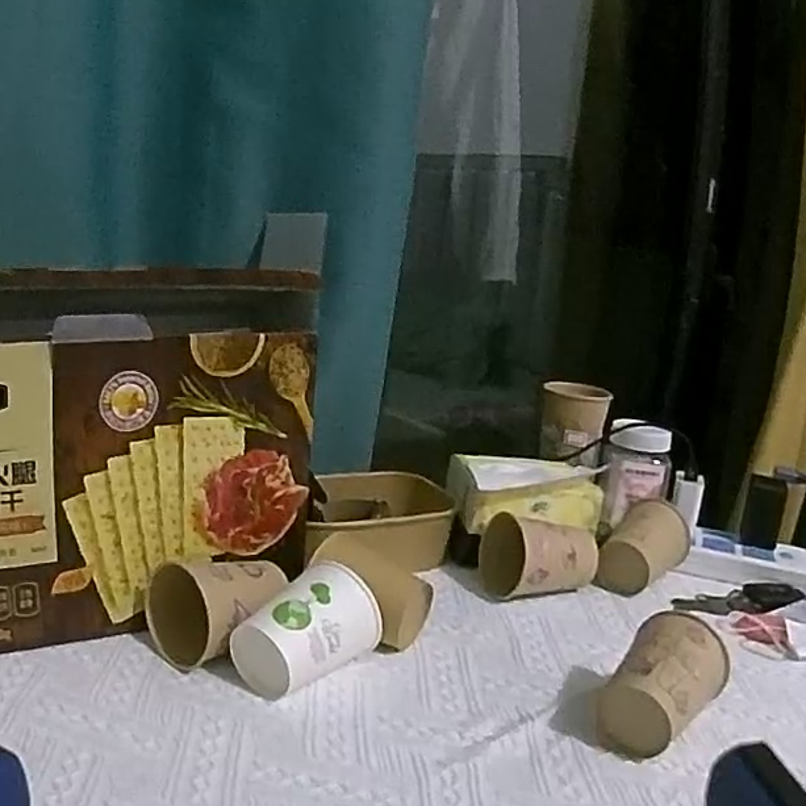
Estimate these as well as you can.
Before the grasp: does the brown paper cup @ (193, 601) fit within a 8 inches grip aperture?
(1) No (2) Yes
2
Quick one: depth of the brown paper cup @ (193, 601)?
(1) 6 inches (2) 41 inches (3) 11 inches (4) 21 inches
4
